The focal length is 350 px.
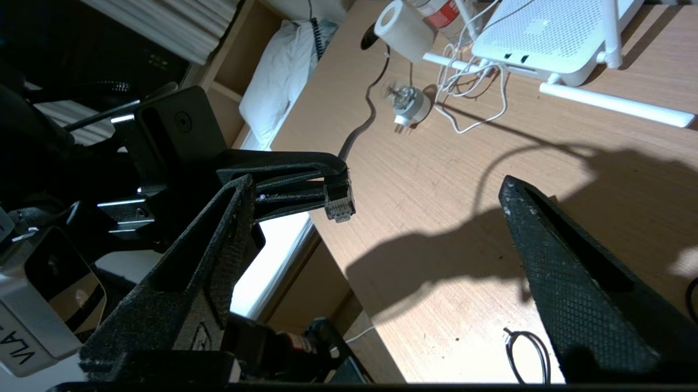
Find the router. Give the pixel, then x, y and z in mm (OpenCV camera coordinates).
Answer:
(551, 33), at (267, -217, 458)

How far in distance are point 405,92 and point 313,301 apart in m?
1.23

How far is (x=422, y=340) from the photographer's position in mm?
476

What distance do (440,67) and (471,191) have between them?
273 mm

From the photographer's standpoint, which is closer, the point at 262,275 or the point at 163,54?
the point at 262,275

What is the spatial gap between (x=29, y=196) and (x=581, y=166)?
493 mm

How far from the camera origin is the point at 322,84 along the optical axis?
3.353ft

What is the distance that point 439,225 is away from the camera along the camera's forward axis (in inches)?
20.63

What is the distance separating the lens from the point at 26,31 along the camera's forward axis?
5.991 feet

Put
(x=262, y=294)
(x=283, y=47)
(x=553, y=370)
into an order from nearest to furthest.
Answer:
(x=553, y=370) < (x=262, y=294) < (x=283, y=47)

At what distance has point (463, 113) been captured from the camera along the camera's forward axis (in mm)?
565

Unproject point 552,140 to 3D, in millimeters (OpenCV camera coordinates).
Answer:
(257, -72, 439)

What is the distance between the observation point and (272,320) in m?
1.59

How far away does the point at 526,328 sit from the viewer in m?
0.38

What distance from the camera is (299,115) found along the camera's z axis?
3.524ft

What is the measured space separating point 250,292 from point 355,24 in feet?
4.04

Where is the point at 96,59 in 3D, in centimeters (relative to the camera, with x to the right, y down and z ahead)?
(-142.5, -78.2, 197.7)
